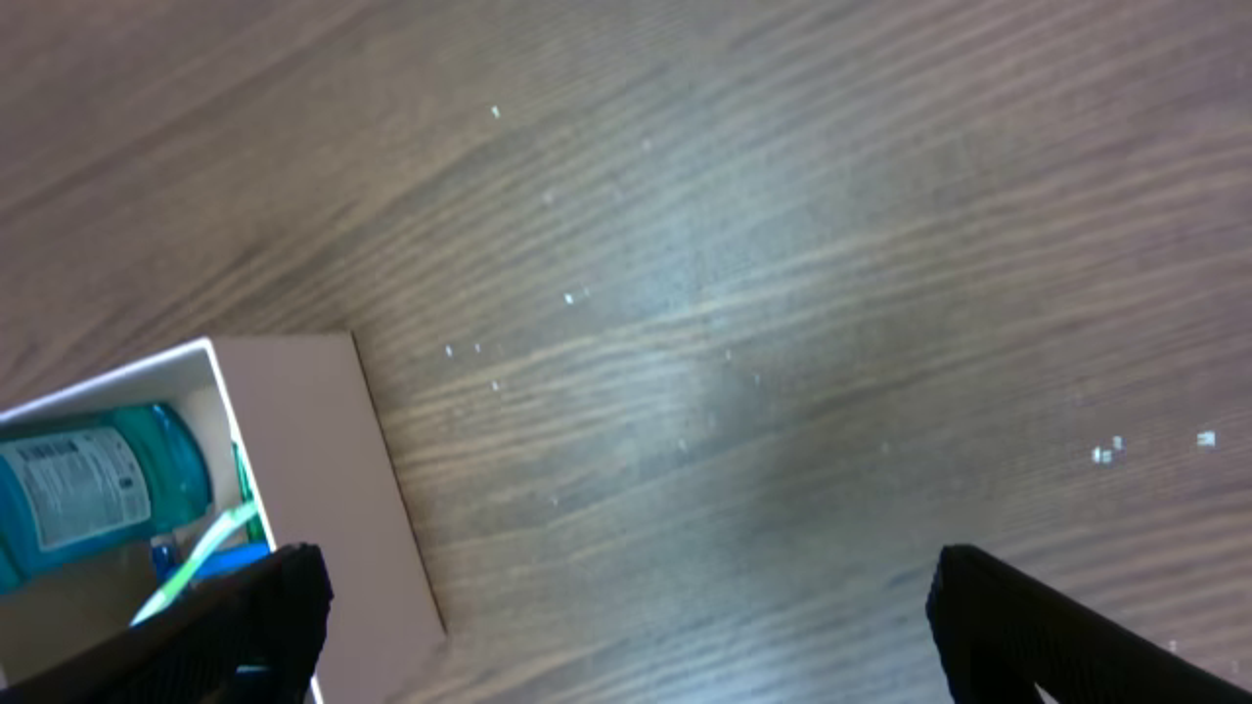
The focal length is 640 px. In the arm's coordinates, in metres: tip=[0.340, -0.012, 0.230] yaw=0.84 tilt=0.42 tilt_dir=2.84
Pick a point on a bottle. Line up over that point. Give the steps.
Bottle: at (102, 472)
Where the gripper would land: (706, 394)
Error right in the image ≈ -0.314 m
Error up in the image ≈ -0.045 m
Image right, in the arm's axes = (cos(yaw), sin(yaw)) = (cos(0.84), sin(0.84)) = (0.667, 0.745)
Image up, in the arm's axes = (-sin(yaw), cos(yaw)) = (-0.745, 0.667)
Move = error right × image right + error up × image up = -0.314 × (0.667, 0.745) + (-0.045) × (-0.745, 0.667) = (-0.176, -0.264) m
Goal = tip + move = (0.340, -0.012) + (-0.176, -0.264) = (0.164, -0.276) m
Length of the move = √((-0.176)² + (-0.264)²) = 0.317 m
Already lined up (within 0.02 m)? 0.317 ≥ 0.02, so no
